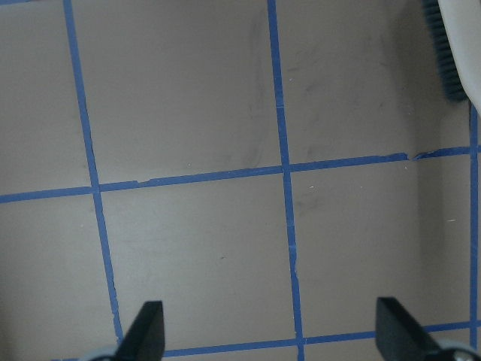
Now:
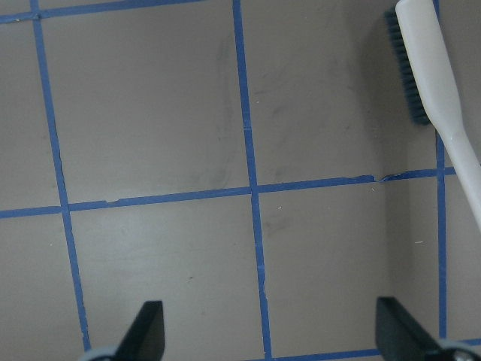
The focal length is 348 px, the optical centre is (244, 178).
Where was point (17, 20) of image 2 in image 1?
out of view
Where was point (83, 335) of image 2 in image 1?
[113, 317]
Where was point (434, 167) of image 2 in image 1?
[467, 144]
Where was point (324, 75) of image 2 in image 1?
[358, 52]
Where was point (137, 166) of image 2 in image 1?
[168, 146]
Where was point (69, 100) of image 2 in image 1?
[100, 79]
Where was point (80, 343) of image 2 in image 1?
[111, 324]
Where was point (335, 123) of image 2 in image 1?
[368, 101]
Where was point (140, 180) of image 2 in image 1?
[171, 160]
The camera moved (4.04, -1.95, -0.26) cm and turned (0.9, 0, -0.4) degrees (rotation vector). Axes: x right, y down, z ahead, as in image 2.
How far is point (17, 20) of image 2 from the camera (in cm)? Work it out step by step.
Same point in image 1: out of view, so can't triangulate
Depth by eye ≈ 41.6 cm
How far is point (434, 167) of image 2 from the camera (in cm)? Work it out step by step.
Same point in image 1: (467, 144)
Lens distortion: small
With the camera's turn undone = (467, 144) rotated by (-0.9, 0, 0.4) degrees = (467, 151)
Parallax in x = 467 − 434 = 33 px
Pixels from centre = 467 − 244 = 223 px
Depth = (focal length × move right − pixels from centre × move ahead) / parallax = (348 × 4.04 − 223 × (-0.26)) / 33 = (1405.92 − (-57.98)) / 33 = 1463.9 / 33 = 44.4 cm
